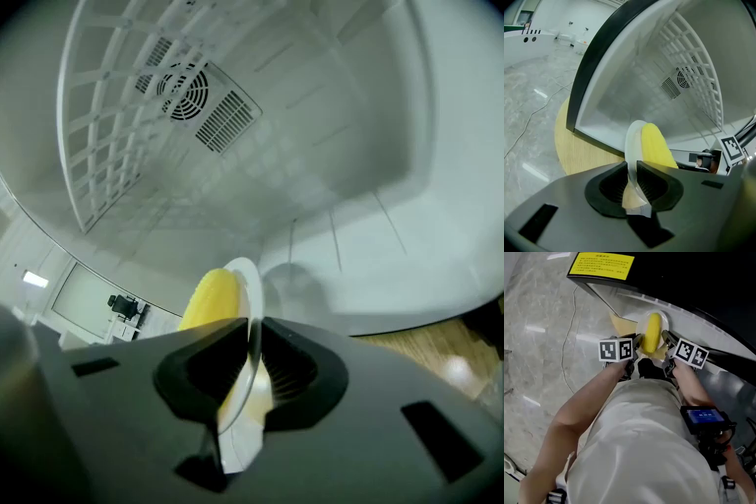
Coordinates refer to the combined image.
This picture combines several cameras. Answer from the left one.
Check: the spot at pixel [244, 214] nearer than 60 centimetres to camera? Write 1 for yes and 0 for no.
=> 1
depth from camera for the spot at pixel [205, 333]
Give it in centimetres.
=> Depth: 7.8 centimetres.
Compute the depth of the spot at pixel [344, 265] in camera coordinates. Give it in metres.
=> Its depth is about 0.139 metres.
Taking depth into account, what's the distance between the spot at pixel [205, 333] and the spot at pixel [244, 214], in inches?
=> I'd say 9.9 inches.
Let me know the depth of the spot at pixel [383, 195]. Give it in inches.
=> Estimated at 5.3 inches.
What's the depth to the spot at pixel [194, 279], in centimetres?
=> Around 27.1 centimetres.
